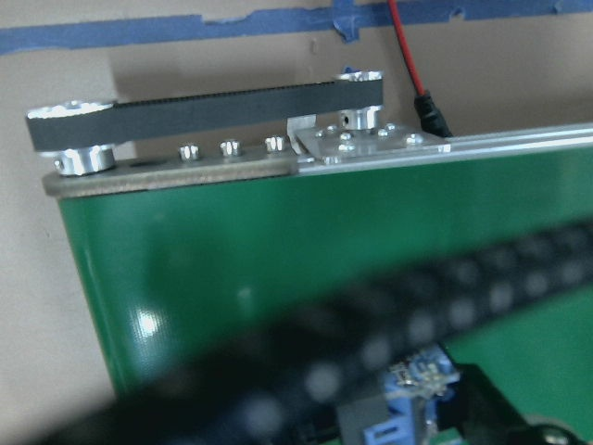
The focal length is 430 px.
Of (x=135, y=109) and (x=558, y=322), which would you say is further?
(x=558, y=322)

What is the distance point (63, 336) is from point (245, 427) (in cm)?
16.6

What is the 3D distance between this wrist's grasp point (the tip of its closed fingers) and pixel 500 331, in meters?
0.070

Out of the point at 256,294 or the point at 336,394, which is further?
the point at 256,294

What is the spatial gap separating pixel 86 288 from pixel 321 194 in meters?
0.087

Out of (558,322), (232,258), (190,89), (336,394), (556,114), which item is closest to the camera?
(336,394)

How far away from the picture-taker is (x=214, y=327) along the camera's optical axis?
15.6 centimetres

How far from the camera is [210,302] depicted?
153 millimetres

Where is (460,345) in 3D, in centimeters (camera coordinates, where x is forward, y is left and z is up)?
(16.9, -6.3, -4.8)

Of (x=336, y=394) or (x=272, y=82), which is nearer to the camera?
(x=336, y=394)

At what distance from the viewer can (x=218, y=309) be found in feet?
0.505

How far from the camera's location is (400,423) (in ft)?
0.448

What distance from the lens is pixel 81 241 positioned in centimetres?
14.0

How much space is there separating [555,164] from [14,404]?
0.961 ft

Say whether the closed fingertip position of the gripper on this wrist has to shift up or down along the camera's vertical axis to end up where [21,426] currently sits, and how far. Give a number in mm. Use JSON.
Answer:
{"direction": "down", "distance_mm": 59}

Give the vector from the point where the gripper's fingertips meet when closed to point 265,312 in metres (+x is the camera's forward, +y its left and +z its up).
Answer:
(-0.004, 0.025, 0.025)

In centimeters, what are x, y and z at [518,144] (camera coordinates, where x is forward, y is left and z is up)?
(14.9, -7.6, 2.8)

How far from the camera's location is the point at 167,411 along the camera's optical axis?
0.111m

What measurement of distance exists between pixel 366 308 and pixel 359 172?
0.146 feet

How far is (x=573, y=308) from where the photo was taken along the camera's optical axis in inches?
6.78

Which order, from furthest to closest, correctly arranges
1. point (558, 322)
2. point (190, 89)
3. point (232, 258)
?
point (190, 89) → point (558, 322) → point (232, 258)

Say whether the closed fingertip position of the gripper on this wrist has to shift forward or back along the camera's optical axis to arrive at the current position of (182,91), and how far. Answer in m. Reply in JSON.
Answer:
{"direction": "forward", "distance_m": 0.033}

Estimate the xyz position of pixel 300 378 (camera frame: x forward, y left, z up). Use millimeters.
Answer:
(115, 0, -41)

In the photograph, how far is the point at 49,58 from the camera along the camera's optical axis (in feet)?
0.595

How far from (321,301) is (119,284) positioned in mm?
71

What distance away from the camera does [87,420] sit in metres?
0.107
